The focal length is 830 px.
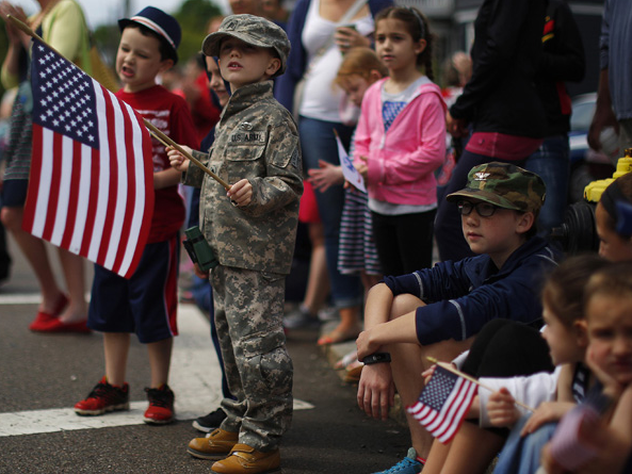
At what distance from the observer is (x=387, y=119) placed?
4.40m

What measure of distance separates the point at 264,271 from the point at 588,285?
1609mm

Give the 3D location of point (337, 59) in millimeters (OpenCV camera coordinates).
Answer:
(136, -1131, 5250)

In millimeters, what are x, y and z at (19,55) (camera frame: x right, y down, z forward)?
(-2094, -1281, 5880)

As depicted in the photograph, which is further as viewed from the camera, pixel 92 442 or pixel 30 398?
pixel 30 398

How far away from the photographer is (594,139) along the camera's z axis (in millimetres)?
4658

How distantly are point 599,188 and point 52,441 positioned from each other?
2.56 metres

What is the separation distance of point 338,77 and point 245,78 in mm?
1597

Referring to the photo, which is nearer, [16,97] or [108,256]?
[108,256]

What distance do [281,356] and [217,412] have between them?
711mm

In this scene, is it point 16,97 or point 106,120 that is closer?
point 106,120

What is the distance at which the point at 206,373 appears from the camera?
16.3 ft

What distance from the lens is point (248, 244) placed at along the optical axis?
3364 millimetres

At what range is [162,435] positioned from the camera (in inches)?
150

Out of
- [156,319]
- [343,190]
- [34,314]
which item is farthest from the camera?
[34,314]

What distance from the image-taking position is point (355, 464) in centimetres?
345

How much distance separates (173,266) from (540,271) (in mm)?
1969

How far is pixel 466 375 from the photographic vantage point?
7.78 ft

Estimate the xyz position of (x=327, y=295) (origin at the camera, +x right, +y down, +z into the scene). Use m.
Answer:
(0.09, 0.46, 6.47)

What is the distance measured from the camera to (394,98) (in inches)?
173

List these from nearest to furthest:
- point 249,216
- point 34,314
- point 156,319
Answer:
point 249,216 → point 156,319 → point 34,314

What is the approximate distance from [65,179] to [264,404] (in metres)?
1.29

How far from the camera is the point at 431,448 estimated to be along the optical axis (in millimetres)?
2800
